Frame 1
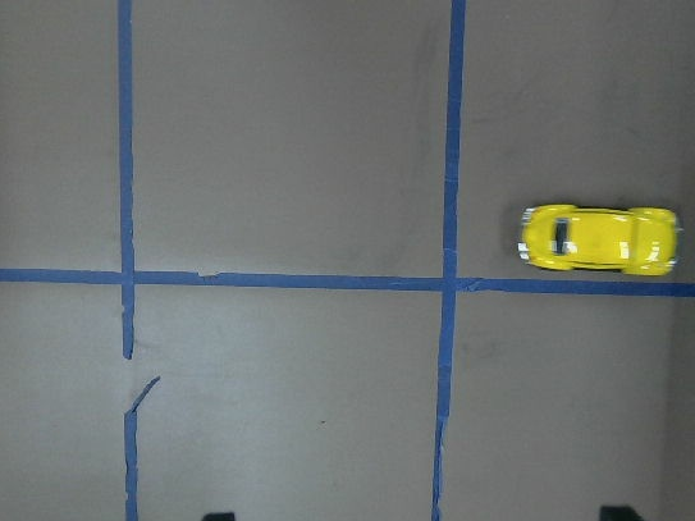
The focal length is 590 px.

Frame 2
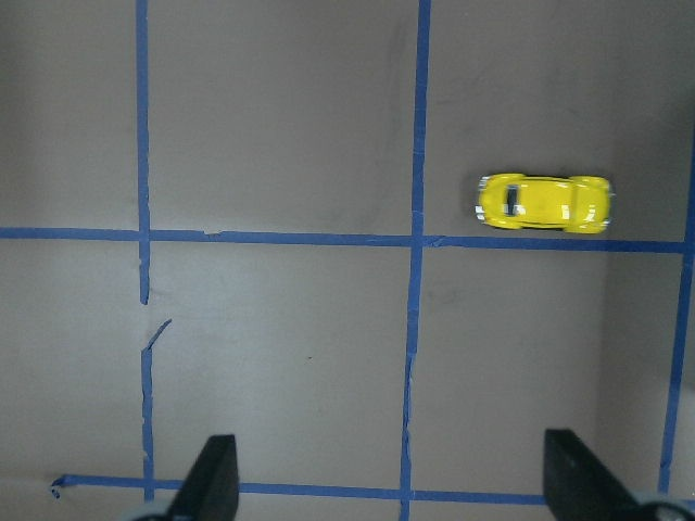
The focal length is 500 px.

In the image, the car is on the right.
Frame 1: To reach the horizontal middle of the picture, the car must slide left.
